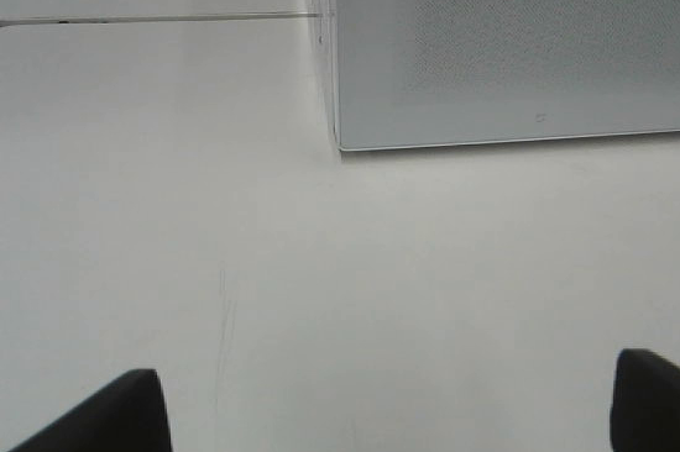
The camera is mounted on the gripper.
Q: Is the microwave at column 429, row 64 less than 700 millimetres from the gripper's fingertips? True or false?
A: True.
